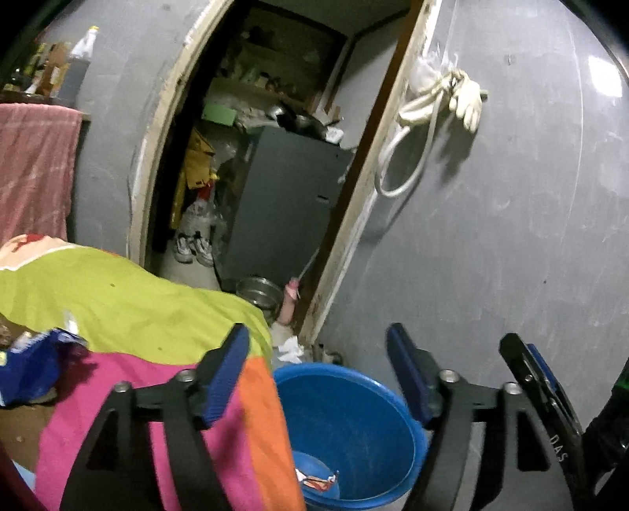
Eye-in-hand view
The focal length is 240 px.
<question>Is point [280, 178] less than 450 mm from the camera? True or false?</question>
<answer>false</answer>
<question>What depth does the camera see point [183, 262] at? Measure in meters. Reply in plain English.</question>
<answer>From the lens, point [183, 262] is about 1.28 m away.</answer>
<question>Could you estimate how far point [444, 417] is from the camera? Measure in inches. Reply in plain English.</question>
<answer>Measured from the camera, point [444, 417] is 2 in away.</answer>
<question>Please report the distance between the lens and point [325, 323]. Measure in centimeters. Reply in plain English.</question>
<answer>The z-distance from the camera to point [325, 323] is 101 cm.</answer>
